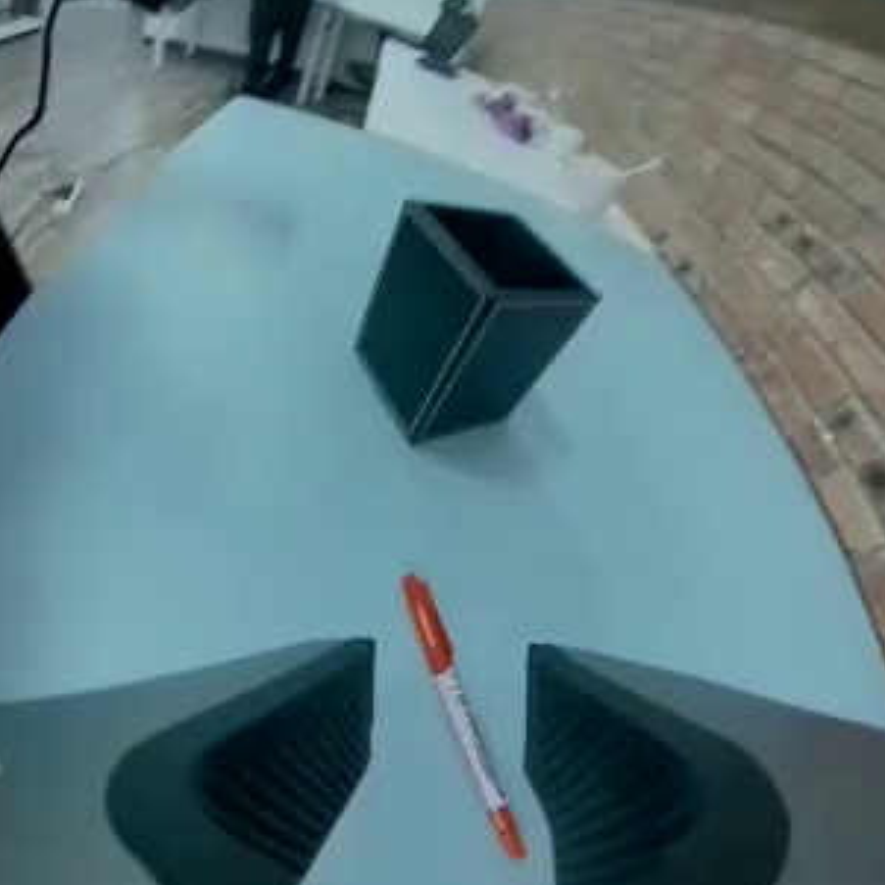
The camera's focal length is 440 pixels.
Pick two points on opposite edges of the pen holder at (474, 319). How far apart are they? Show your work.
Real size: about 13.8 cm
Edges: (385, 400), (524, 225)
Apparent size = sqrt((524 - 385)^2 + (400 - 225)^2) = 223 px
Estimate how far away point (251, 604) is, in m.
0.17
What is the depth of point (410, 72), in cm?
113.5
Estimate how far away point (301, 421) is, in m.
0.24
